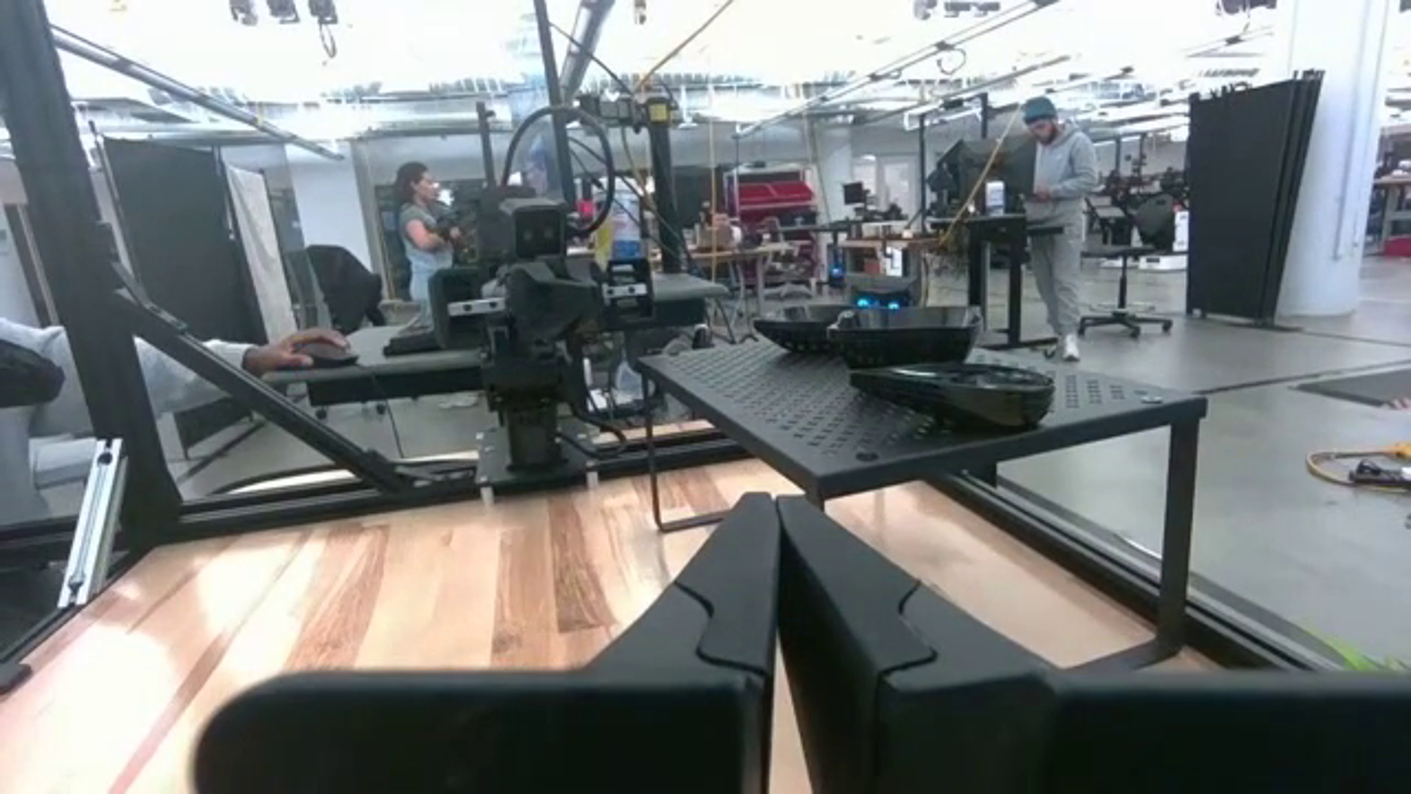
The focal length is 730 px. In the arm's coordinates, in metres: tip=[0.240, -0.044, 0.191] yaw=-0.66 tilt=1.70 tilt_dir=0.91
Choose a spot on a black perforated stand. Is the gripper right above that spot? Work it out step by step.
Black perforated stand: at (845, 442)
Spot straight below the gripper: below the image
Gap right in the image ≈ 0.052 m
Gap up in the image ≈ 0.249 m
Image right, in the arm's axes = (cos(yaw), sin(yaw)) = (cos(-0.66), sin(-0.66)) = (0.790, -0.613)
Image up, in the arm's axes = (-sin(yaw), cos(yaw)) = (0.613, 0.790)
Move = gap right × image right + gap up × image up = 0.052 × (0.790, -0.613) + 0.249 × (0.613, 0.790) = (0.194, 0.165) m
Goal = tip + move = (0.240, -0.044) + (0.194, 0.165) = (0.434, 0.121) m
Length of the move = √(0.194² + 0.165²) = 0.255 m
Lined up (within 0.02 m)? 0.255 ≥ 0.02, so no
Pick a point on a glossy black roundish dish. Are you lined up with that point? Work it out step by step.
Glossy black roundish dish: at (922, 334)
Spot straight below the gripper: below the image
Gap right in the image ≈ 0.117 m
Gap up in the image ≈ 0.344 m
Image right, in the arm's axes = (cos(yaw), sin(yaw)) = (cos(-0.66), sin(-0.66)) = (0.790, -0.613)
Image up, in the arm's axes = (-sin(yaw), cos(yaw)) = (0.613, 0.790)
Move = gap right × image right + gap up × image up = 0.117 × (0.790, -0.613) + 0.344 × (0.613, 0.790) = (0.303, 0.200) m
Goal = tip + move = (0.240, -0.044) + (0.303, 0.200) = (0.543, 0.156) m
Length of the move = √(0.303² + 0.200²) = 0.363 m
Lined up (within 0.02 m)? 0.363 ≥ 0.02, so no
